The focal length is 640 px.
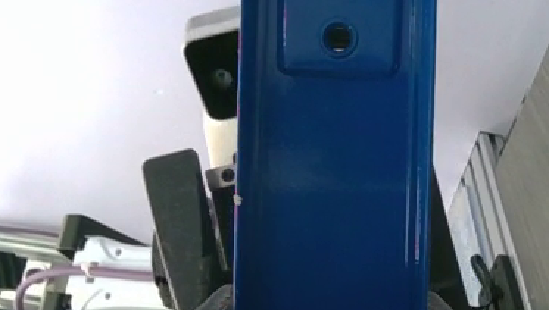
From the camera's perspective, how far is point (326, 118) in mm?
112

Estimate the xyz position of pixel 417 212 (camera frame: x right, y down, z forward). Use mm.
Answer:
(25, 10, 110)

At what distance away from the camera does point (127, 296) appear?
50.1 centimetres

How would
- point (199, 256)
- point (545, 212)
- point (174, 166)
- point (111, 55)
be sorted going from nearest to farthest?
point (199, 256), point (174, 166), point (545, 212), point (111, 55)

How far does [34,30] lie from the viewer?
771 millimetres

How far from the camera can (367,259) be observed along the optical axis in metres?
0.110

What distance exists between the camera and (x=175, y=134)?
2.717 ft

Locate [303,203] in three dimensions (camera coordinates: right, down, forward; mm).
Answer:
(5, 9, 113)

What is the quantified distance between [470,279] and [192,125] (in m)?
0.391

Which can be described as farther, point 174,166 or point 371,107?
point 174,166

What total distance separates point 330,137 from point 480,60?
66.7 centimetres

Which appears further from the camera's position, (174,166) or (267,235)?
(174,166)

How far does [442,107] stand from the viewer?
30.71 inches

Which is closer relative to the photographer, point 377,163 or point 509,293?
point 377,163

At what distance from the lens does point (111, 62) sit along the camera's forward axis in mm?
782

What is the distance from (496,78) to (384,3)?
67.8 cm

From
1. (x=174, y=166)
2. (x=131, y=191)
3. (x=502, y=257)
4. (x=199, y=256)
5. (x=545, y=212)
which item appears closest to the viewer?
(x=199, y=256)

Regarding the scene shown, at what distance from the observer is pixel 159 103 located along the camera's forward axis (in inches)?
31.76

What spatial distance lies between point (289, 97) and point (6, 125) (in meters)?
0.815

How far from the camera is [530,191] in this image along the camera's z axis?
603 millimetres

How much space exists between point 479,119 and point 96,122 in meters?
0.477

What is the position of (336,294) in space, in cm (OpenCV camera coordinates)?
(1.1, 2.5, 11.1)

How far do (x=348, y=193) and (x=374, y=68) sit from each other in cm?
2.2
